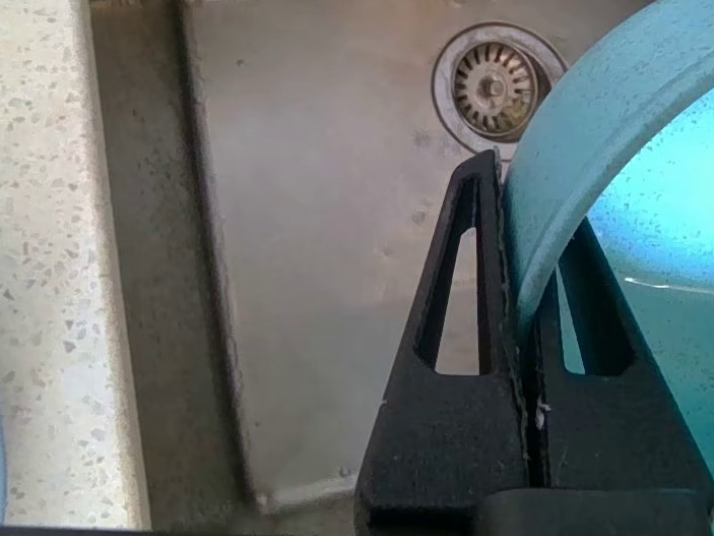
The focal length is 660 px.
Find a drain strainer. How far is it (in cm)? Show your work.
Location: (499, 68)
Edges: (456, 136), (522, 29)
Apparent size = √((522 - 456)² + (136 - 29)²) = 126 px
True size ≈ 9.6 cm
Depth = focal length · true size / apparent size = 660 · 9.6 / 126 = 50.3 cm
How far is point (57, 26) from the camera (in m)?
0.249
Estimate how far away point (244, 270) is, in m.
0.441
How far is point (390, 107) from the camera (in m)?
0.483
